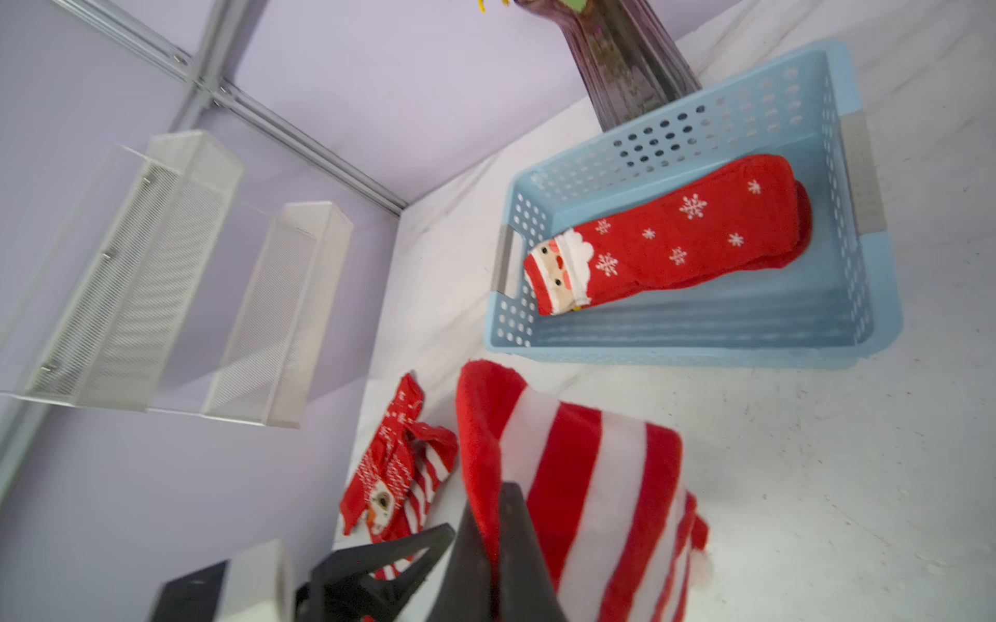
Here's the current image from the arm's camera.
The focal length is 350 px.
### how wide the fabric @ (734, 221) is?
3.3 inches

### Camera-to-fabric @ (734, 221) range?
Close to 11.8 inches.

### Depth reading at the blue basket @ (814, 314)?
Roughly 10.4 inches from the viewpoint.

